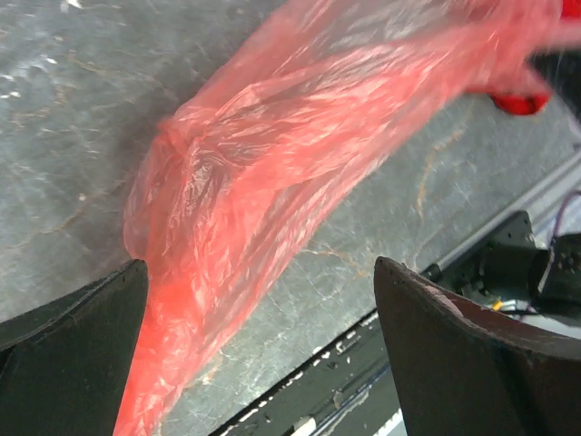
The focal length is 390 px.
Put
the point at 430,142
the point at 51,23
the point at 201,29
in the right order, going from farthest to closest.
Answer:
the point at 430,142 → the point at 201,29 → the point at 51,23

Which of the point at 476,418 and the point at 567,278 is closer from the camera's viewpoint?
the point at 476,418

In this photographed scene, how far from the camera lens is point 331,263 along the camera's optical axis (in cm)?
37.1

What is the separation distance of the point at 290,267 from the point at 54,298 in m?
0.184

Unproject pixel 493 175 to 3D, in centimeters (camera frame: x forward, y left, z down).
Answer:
(50.1, -25.0, -5.2)

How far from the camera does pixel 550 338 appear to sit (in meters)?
0.080

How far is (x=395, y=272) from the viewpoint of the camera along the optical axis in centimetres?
12.8

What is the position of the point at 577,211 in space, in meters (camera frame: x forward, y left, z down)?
(0.621, -0.435, -0.010)

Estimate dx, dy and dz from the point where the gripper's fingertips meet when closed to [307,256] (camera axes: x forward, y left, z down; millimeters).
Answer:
(205, -27, 15)

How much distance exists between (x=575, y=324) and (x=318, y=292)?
9.74 inches

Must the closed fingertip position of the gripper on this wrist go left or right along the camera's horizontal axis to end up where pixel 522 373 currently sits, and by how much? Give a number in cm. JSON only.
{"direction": "right", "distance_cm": 5.0}

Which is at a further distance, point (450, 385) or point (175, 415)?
point (175, 415)

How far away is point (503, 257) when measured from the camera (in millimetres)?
455

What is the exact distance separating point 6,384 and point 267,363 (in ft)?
0.954

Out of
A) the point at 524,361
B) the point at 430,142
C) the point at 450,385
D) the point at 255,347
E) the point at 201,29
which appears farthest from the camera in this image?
the point at 430,142

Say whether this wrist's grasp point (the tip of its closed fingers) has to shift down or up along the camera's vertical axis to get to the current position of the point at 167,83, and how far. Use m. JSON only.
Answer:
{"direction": "up", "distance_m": 0.118}

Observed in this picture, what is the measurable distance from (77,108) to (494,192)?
1.539ft

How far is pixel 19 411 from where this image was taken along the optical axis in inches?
2.68

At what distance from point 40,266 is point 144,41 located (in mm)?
170

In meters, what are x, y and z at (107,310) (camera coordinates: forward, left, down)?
(0.108, 0.052, 0.026)

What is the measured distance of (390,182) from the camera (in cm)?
40.7

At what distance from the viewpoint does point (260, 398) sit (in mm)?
336

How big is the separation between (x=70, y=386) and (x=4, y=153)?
206 millimetres

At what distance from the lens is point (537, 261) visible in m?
0.426

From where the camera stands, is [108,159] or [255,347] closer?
[108,159]

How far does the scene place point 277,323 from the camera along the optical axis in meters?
0.341

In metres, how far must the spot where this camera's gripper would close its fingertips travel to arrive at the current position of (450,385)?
0.078
